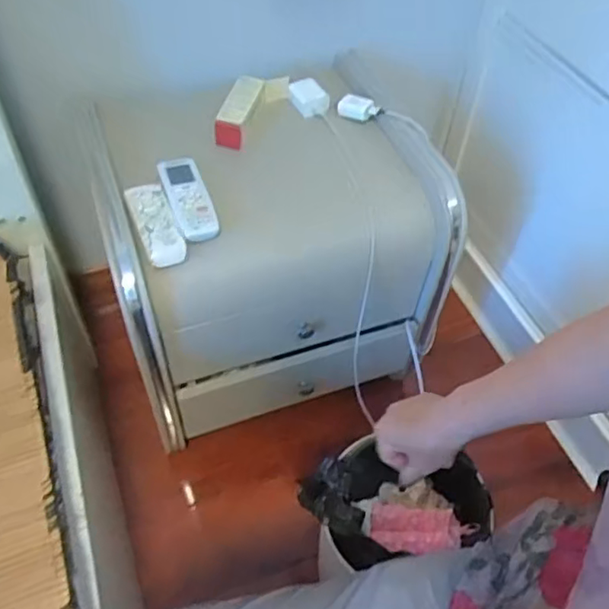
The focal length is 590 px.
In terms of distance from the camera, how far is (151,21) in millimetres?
1131

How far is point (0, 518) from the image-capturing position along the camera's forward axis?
0.573 m

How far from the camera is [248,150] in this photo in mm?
888

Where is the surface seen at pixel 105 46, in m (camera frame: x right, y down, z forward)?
(-0.399, -0.518, 1.191)

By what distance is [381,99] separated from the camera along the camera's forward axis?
107.2 centimetres

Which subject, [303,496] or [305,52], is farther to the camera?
[305,52]

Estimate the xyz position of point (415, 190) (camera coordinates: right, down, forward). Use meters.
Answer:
(0.167, -0.172, 0.897)

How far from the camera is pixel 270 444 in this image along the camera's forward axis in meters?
1.041

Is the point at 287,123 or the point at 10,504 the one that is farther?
the point at 287,123

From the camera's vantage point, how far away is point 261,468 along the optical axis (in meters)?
1.030

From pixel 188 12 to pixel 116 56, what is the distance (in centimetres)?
19.8

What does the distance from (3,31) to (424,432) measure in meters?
1.107

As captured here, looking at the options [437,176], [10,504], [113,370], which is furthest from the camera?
[113,370]

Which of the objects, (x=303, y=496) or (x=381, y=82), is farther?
(x=381, y=82)

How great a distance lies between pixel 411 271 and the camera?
934 millimetres

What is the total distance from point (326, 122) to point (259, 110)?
11.0cm

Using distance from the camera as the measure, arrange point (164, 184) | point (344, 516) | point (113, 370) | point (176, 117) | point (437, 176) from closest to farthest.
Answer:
1. point (344, 516)
2. point (164, 184)
3. point (437, 176)
4. point (176, 117)
5. point (113, 370)

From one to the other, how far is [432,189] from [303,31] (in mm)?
544

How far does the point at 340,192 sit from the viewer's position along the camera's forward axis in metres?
0.903

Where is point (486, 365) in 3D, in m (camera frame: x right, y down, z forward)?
(0.381, 0.129, 1.247)

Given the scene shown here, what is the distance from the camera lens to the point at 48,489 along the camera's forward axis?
59.9 centimetres

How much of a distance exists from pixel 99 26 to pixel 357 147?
1.942ft

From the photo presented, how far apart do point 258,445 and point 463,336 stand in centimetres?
51.5
